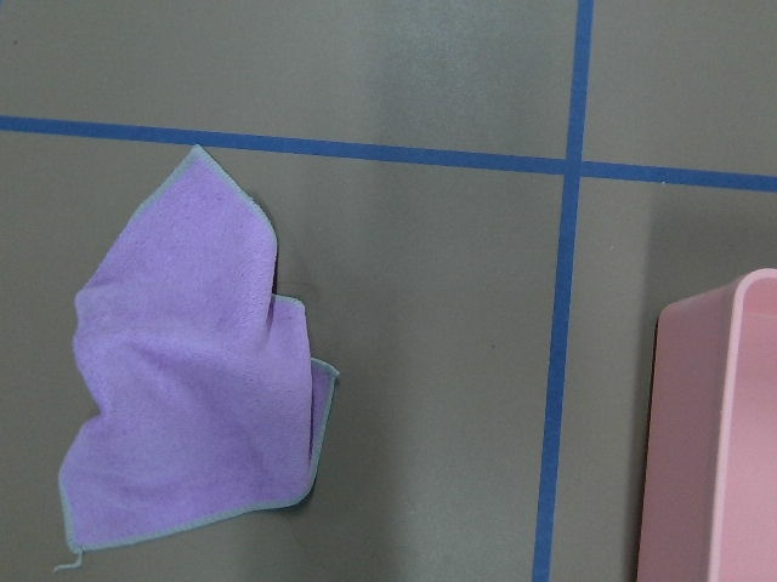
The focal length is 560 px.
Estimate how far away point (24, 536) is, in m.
0.357
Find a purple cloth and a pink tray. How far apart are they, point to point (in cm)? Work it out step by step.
Purple cloth: pixel (209, 388), depth: about 32.6 cm
Pink tray: pixel (710, 485), depth: about 24.9 cm
Difference across the image: about 24.9 cm
Depth difference = 32.6 - 24.9 = 7.7 cm
Total distance = sqrt(difference across the image^2 + depth difference^2) = sqrt(24.9^2 + 7.7^2) = 26.1 cm
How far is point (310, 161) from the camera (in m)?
0.367
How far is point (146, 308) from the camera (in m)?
0.346
